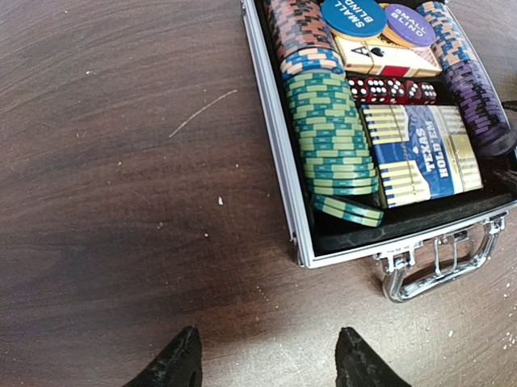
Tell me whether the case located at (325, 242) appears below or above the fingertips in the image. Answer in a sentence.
The case located at (325, 242) appears above the fingertips in the image.
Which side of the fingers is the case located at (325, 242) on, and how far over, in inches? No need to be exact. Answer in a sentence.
With respect to the gripper tips, the lateral displacement of the case located at (325, 242) is 1 inch to the right.
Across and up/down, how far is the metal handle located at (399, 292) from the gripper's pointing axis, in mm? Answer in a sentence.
To center the metal handle located at (399, 292) on the tool axis, the gripper moves 81 millimetres to the right and 25 millimetres down.
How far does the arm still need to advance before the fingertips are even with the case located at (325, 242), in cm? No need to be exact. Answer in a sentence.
Moving straight along its axis, the tool tip reaches the level of the case located at (325, 242) after 4 centimetres.
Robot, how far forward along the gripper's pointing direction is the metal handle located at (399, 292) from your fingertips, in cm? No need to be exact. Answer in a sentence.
The metal handle located at (399, 292) lies ahead of the gripper tips, along the gripper axis, by 5 centimetres.
